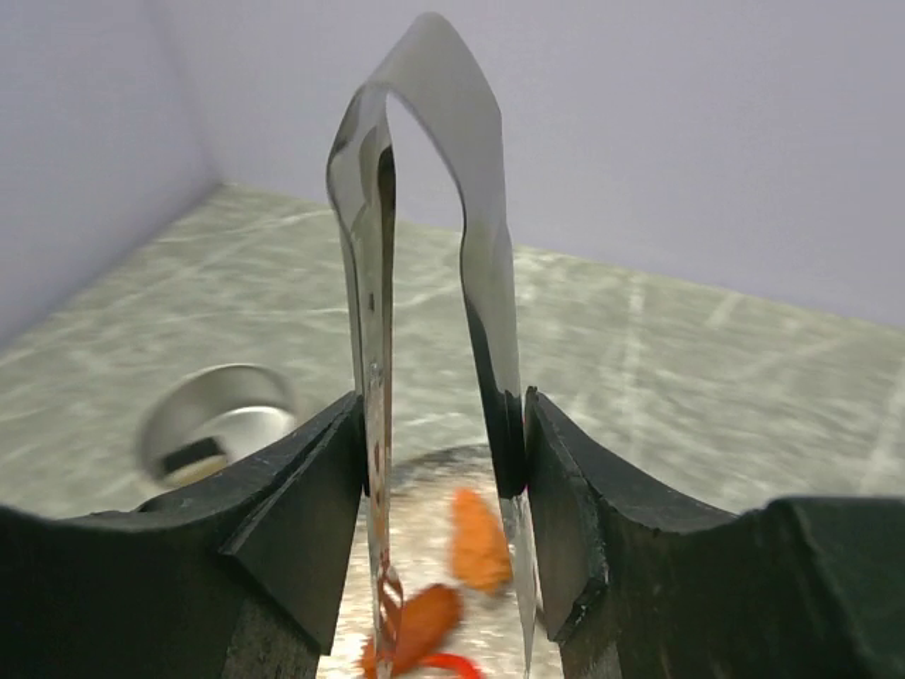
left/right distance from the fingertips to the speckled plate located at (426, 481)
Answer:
left 0.021 metres
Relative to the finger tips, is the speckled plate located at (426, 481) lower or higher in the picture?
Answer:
lower
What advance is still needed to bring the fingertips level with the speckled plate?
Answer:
approximately 0.087 metres
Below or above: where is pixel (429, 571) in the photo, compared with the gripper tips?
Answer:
below
